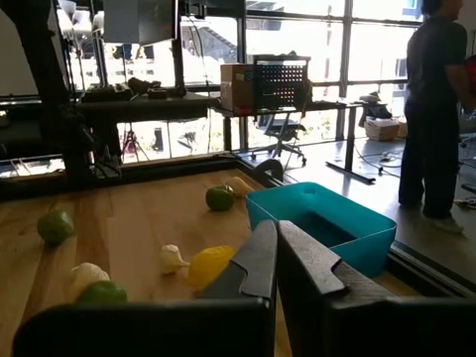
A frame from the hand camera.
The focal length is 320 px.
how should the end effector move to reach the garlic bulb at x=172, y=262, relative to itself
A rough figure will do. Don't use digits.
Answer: Left one hundred seven millimetres, down one hundred seventy-nine millimetres and forward two hundred thirty-eight millimetres.
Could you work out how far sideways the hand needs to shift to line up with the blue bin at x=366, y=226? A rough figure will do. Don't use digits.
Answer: Right one hundred forty-two millimetres.
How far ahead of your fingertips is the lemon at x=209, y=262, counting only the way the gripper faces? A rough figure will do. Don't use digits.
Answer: Two hundred six millimetres.
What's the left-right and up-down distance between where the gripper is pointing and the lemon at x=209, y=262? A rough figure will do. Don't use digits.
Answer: Left fifty-six millimetres and down one hundred fifty-six millimetres.
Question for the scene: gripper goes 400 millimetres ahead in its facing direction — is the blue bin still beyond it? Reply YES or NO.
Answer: NO.
